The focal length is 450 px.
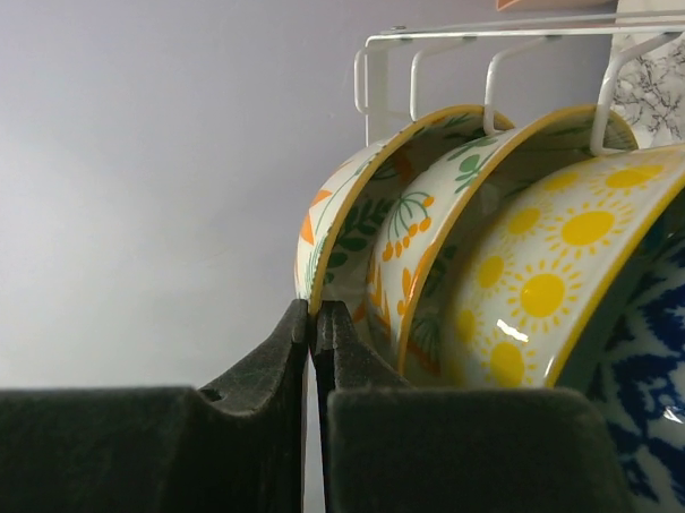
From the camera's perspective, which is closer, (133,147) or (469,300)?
(469,300)

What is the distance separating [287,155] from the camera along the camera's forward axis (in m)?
0.482

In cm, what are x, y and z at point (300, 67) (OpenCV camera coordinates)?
(-4.3, -19.2, 44.9)

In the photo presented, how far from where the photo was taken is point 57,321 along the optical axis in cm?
58.5

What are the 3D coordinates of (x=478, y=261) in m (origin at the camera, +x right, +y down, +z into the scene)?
(0.034, 0.001, 0.111)

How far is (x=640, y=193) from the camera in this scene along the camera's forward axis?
0.286 ft

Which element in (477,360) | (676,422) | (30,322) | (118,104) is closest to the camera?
(676,422)

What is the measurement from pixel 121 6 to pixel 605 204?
19.98 inches

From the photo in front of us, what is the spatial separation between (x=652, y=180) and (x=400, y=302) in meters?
0.060

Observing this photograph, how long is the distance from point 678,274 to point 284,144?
1.412ft

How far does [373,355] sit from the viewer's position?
0.096 m

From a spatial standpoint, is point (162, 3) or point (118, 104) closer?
point (162, 3)

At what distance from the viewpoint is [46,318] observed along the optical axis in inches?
23.08

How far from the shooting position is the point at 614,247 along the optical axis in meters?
0.081

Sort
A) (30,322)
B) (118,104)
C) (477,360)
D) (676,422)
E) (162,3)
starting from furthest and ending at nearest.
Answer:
(30,322) > (118,104) > (162,3) > (477,360) > (676,422)

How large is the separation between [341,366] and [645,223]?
6.3cm

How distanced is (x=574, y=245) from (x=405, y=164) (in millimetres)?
75

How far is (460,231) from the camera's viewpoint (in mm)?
124

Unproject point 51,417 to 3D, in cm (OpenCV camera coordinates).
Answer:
(-2.2, 1.2, 3.3)

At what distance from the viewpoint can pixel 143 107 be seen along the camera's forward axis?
18.69 inches

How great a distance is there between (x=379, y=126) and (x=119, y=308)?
18.52 inches

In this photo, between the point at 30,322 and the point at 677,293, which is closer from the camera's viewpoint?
the point at 677,293

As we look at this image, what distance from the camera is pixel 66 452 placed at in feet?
0.102
